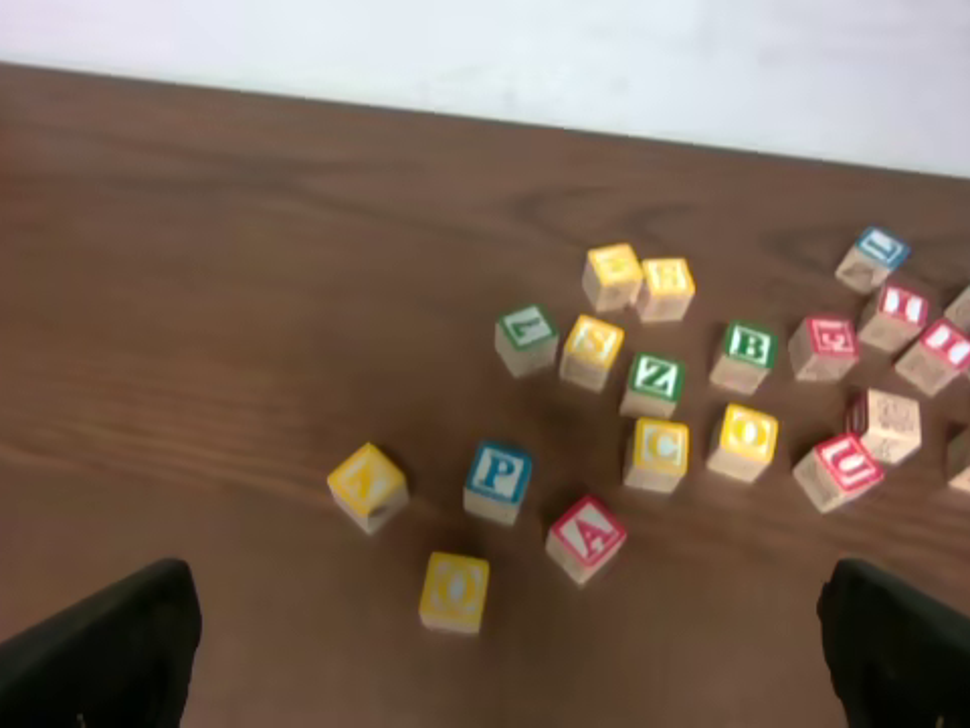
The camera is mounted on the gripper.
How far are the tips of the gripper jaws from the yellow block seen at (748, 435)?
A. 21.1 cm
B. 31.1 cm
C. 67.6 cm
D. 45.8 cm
B
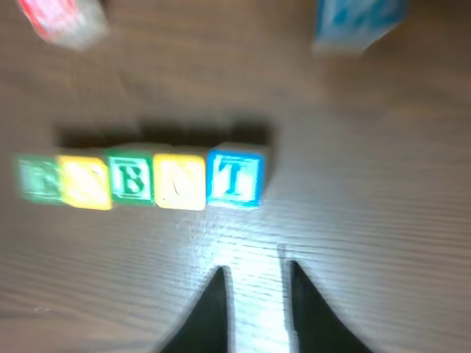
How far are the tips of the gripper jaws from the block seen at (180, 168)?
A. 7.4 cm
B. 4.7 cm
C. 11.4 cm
C
